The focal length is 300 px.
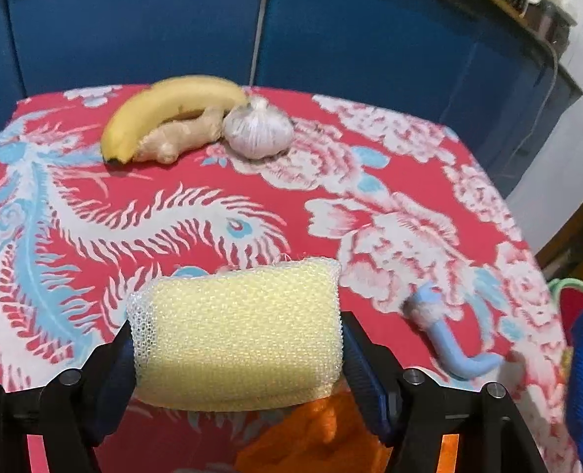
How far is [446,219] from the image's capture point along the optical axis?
24.2cm

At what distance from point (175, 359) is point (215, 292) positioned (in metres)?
0.03

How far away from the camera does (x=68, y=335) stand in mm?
116

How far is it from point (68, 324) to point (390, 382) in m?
0.15

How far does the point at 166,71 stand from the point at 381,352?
46.0 cm

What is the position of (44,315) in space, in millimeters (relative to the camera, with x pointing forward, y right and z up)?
(118, -128, -43)

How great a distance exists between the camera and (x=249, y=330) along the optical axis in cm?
9.9

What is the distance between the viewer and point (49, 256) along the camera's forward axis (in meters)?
0.14

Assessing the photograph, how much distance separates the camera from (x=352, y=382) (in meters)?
0.09

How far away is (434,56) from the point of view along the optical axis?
492 millimetres

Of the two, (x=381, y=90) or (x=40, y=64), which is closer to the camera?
(x=40, y=64)

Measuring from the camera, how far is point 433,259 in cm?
20.9

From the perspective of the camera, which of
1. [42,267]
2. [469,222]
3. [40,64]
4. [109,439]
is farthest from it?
[40,64]

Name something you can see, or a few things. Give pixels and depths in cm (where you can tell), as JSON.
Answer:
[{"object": "orange scrap", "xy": [326, 446]}, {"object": "pale yellow foam net", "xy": [235, 334]}, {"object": "floral tablecloth", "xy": [153, 213], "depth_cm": 17.7}]

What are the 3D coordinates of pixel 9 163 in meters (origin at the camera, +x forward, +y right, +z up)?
(0.172, -0.238, 0.064)

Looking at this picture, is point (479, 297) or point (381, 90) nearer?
point (479, 297)

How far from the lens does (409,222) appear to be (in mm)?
226

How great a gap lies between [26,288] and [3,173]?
5.17 inches
